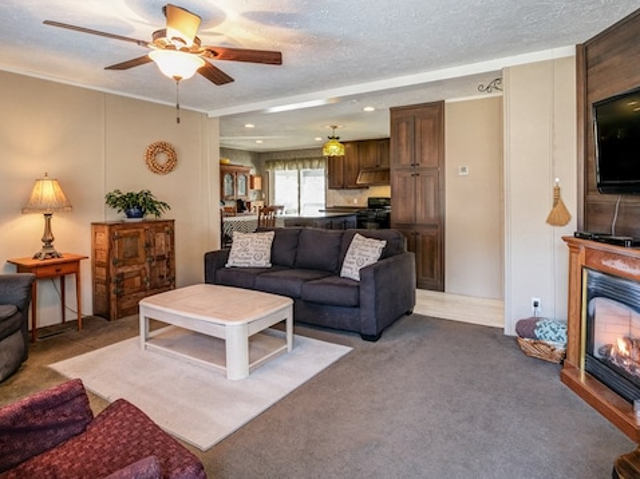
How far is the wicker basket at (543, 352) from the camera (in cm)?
295.2
